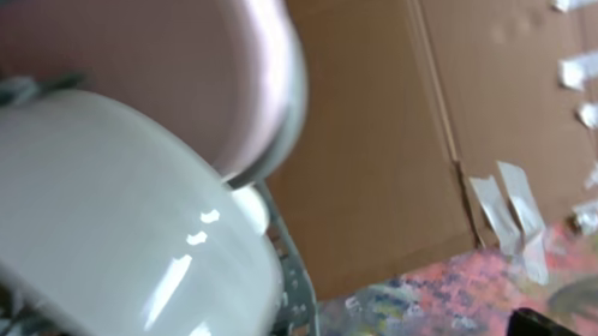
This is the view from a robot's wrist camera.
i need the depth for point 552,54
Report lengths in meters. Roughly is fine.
0.77
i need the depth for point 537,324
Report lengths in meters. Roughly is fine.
0.08
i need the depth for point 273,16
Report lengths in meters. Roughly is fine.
0.21
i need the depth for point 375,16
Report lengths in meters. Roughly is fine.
0.75
